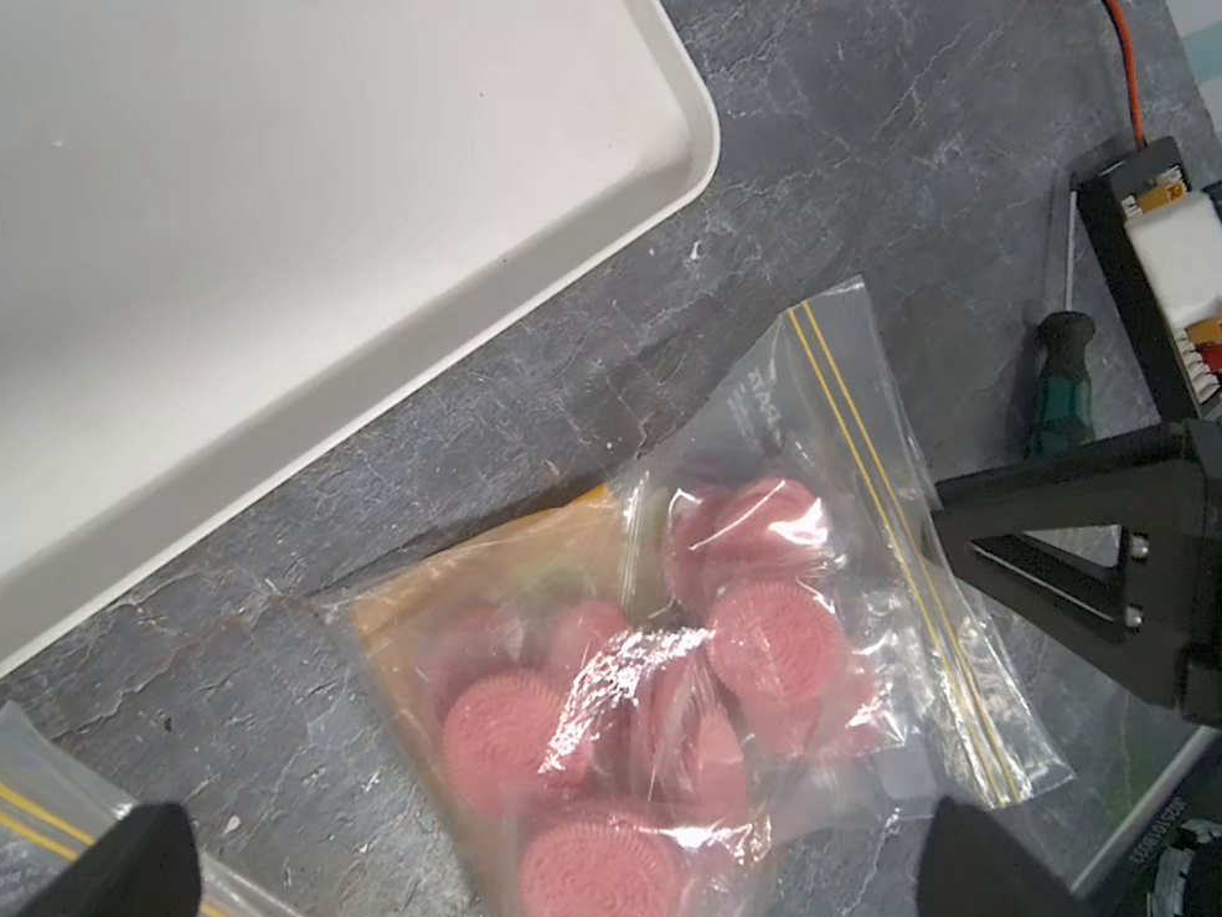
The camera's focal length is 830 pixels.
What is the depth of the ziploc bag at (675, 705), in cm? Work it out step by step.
True size ≈ 18.0 cm
Opposite edges: (460, 844), (927, 545)
Size in pixels = √((927 − 460)² + (844 − 545)²) = 555 px
Depth = focal length × true size ÷ size in pixels = 830 × 18.0 ÷ 555 = 26.9 cm
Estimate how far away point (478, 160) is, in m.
0.286
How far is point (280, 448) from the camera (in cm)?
24.7
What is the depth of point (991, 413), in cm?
37.9
